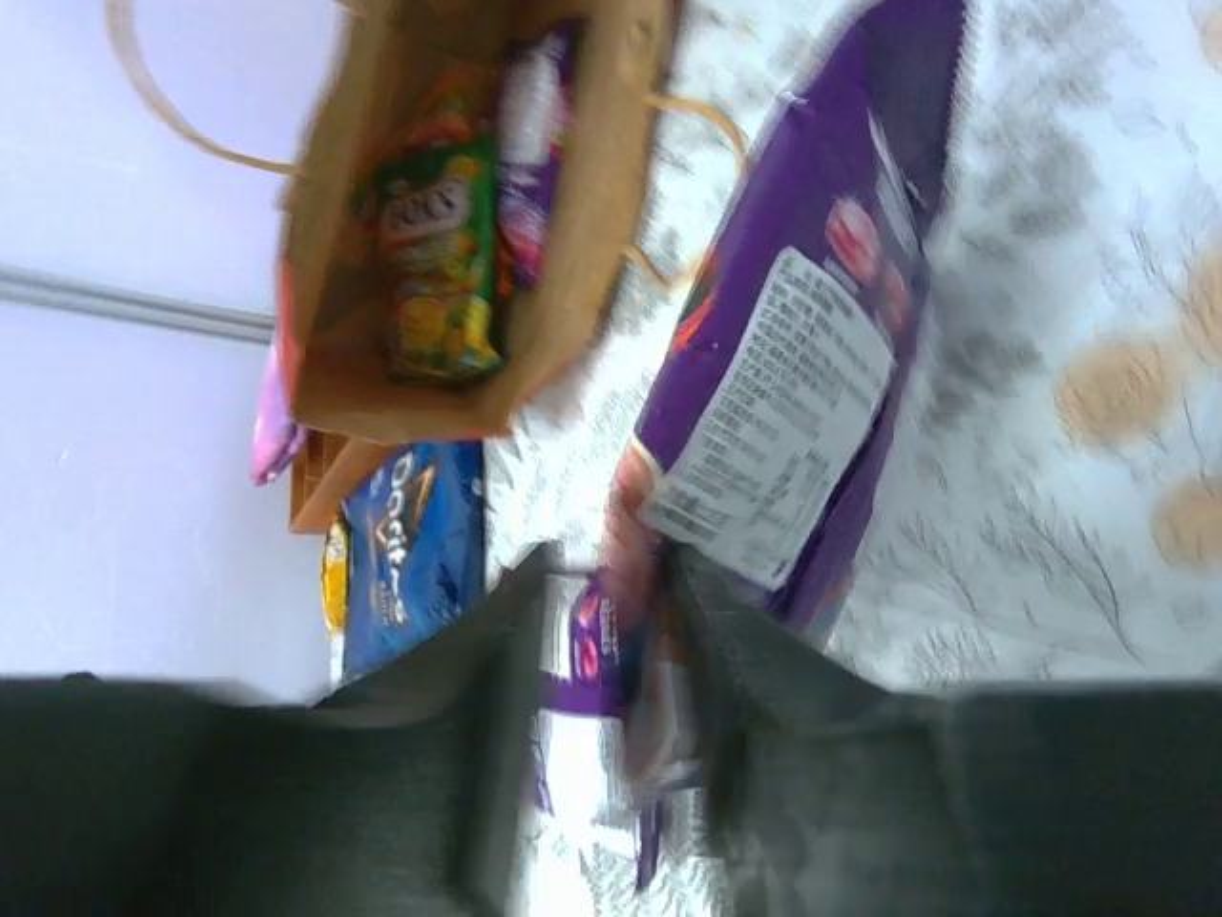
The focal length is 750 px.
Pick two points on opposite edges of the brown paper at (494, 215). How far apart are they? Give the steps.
Physical size ≈ 16.6 cm
Edges: (294, 178), (630, 241)
Size in pixels = √((630 − 294)² + (241 − 178)²) = 342 px
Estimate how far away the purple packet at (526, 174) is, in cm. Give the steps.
Physical size ≈ 14.9 cm
Edges: (514, 273), (545, 36)
Size in pixels = √((545 − 514)² + (273 − 36)²) = 239 px
Distance from the camera = focal length × physical size / size in pixels = 750 × 14.9 / 239 = 46.8 cm
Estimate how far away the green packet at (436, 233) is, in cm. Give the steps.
Physical size ≈ 16.0 cm
Edges: (431, 149), (446, 380)
Size in pixels = √((446 − 431)² + (380 − 149)²) = 231 px
Distance from the camera = focal length × physical size / size in pixels = 750 × 16.0 / 231 = 51.9 cm
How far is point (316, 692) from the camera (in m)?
0.857
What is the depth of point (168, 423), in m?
0.871
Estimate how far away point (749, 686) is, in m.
0.077
